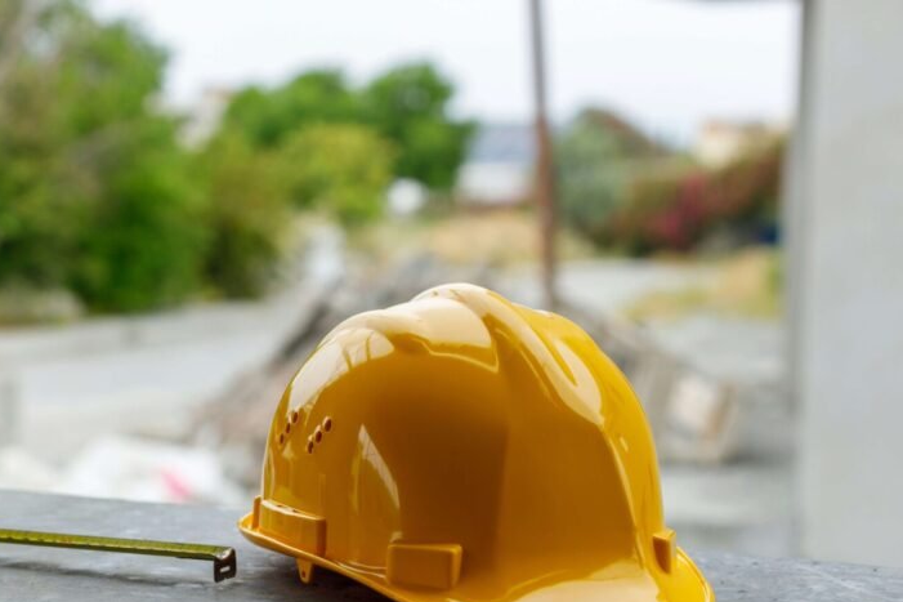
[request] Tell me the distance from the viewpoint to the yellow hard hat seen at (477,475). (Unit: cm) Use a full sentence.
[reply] The camera sees the yellow hard hat seen at (477,475) at a depth of 108 centimetres.
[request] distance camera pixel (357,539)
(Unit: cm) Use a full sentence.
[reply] The distance from the camera to pixel (357,539) is 109 centimetres.
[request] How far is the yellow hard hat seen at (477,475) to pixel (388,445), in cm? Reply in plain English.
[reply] Straight-line distance, the yellow hard hat seen at (477,475) to pixel (388,445): 5 centimetres.
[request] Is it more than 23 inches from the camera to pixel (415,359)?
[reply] yes
